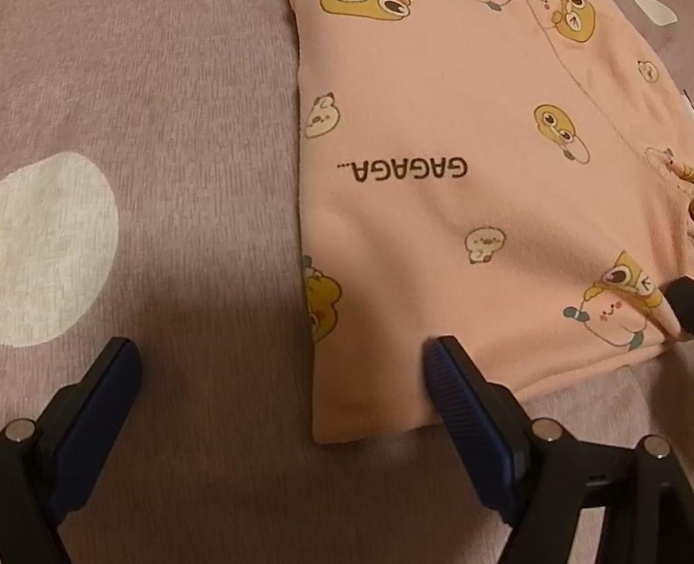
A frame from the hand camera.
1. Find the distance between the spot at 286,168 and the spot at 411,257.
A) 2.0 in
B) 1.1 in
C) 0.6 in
A)
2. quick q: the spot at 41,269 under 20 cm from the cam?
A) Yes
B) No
A)
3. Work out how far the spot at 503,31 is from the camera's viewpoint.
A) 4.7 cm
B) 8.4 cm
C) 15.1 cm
C)
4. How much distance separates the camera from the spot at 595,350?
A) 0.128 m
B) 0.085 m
A)
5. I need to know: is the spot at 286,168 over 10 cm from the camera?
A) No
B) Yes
B)
